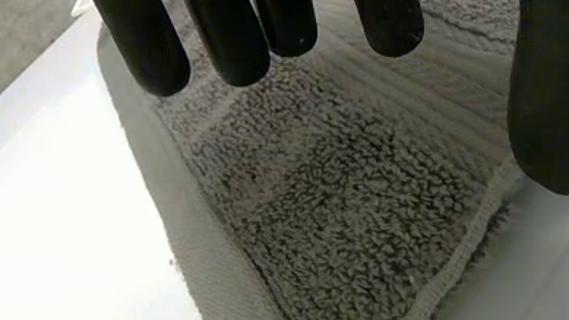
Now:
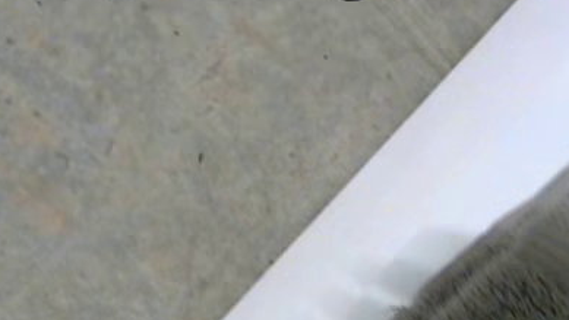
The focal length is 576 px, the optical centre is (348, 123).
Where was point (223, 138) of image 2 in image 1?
out of view
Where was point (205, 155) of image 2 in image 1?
out of view
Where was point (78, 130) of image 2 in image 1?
out of view
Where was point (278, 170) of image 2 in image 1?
out of view
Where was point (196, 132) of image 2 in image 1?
out of view
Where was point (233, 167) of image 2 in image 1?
out of view
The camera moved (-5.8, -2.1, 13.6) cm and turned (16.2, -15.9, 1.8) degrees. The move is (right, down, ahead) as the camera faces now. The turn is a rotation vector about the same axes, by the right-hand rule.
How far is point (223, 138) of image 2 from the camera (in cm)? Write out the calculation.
Same point in image 1: out of view, so can't triangulate
Depth: about 44.8 cm
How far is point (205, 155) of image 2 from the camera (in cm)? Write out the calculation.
Same point in image 1: out of view, so can't triangulate
Depth: about 44.3 cm
